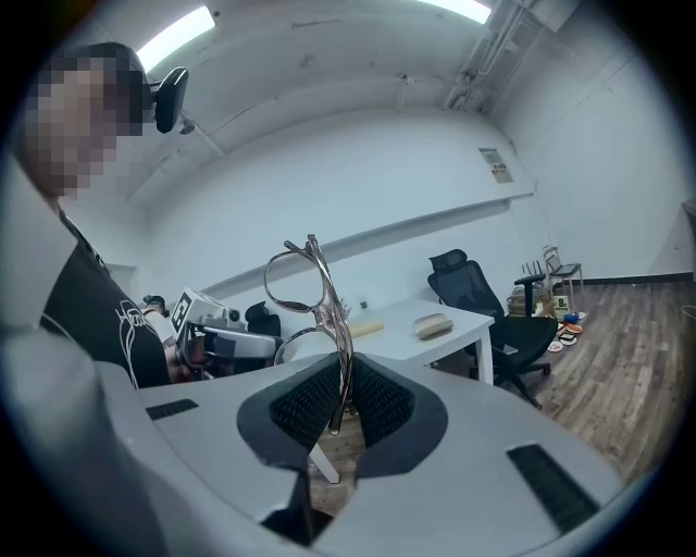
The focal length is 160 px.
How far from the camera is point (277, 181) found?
1484mm

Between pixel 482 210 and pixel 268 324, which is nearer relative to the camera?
pixel 268 324

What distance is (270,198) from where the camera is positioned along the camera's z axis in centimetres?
147.8

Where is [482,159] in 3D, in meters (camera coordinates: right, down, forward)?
(1.725, -1.480, 1.496)

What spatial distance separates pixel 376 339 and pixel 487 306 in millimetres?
948

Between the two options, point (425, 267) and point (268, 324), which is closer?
point (268, 324)

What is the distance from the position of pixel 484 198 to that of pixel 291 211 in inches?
83.18

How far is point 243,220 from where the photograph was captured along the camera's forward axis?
147.1 cm

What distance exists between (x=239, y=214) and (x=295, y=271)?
2.778 feet

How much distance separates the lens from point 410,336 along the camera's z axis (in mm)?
724

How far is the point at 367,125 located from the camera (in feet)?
4.973

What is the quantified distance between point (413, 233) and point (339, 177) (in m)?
0.926

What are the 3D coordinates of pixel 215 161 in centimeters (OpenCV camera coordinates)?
(-166.5, -142.9, 149.6)

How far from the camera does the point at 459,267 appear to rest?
4.078ft

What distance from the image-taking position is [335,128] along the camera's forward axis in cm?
151.2

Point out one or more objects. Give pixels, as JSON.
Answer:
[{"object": "glasses", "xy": [311, 292]}]

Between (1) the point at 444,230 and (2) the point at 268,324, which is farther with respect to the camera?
(1) the point at 444,230

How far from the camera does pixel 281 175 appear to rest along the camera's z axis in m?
1.487
